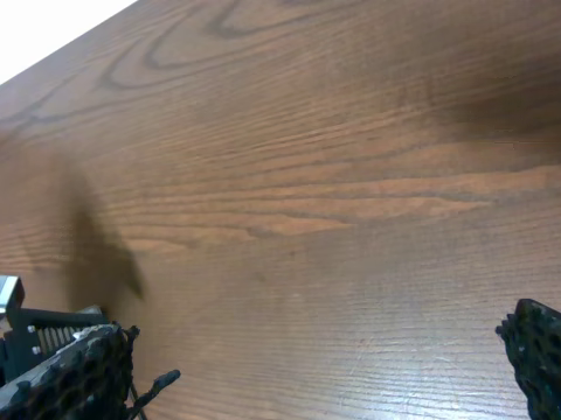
the point at (404, 258)/the point at (67, 114) closer to camera: the point at (404, 258)
the point at (393, 291)–the point at (98, 223) distance: 37.2 cm
further back: the point at (236, 202) or the point at (393, 291): the point at (236, 202)
the point at (98, 223)-the point at (196, 146) closer to camera: the point at (196, 146)
measured depth of the point at (227, 310): 35.6 cm
Distance (the point at (196, 146), the point at (404, 258)): 25.0 cm
Distance (the point at (227, 310), the point at (236, 202)): 10.2 cm
